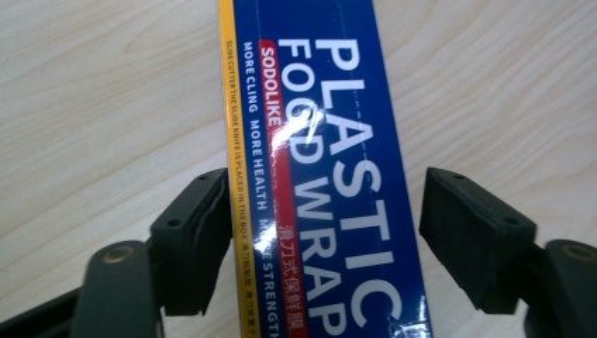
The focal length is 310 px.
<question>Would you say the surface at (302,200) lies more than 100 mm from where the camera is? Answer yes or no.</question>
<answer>no</answer>
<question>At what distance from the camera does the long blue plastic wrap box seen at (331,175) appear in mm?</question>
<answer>around 83 mm</answer>
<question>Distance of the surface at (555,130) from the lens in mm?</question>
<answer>around 158 mm</answer>
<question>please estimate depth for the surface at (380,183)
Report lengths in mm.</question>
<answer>around 84 mm</answer>
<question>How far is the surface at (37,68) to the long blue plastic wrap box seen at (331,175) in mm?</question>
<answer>around 141 mm</answer>
